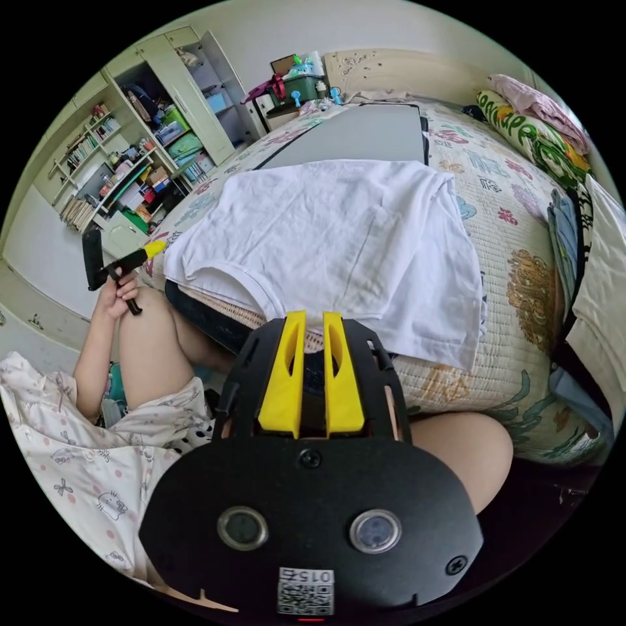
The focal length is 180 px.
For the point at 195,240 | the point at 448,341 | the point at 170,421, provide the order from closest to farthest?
1. the point at 448,341
2. the point at 170,421
3. the point at 195,240

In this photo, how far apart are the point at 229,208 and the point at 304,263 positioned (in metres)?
0.381

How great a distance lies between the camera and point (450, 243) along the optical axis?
0.910ft

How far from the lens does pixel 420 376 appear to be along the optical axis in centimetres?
23.9

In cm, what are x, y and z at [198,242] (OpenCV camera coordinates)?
(-34.1, -22.5, 45.6)

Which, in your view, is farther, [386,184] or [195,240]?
[195,240]

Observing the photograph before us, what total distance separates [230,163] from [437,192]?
1194 millimetres

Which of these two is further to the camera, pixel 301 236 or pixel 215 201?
pixel 215 201

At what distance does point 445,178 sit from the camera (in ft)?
1.118

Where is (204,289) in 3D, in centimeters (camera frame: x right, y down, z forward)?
(-26.8, -7.2, 40.2)

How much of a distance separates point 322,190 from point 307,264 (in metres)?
0.237

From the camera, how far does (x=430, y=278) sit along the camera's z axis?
26.0 cm

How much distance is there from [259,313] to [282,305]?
0.174 ft

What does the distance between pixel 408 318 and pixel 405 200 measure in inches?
10.45

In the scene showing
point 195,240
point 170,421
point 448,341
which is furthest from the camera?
point 195,240

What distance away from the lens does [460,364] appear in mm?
215

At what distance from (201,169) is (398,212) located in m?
3.570

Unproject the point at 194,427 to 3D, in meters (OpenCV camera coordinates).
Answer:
(-0.274, 0.246, 0.328)

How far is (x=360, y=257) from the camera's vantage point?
0.295 meters

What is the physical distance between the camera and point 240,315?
35.0cm

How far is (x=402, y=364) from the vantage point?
0.251 m

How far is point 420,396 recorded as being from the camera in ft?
0.786

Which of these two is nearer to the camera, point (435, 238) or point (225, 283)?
point (435, 238)
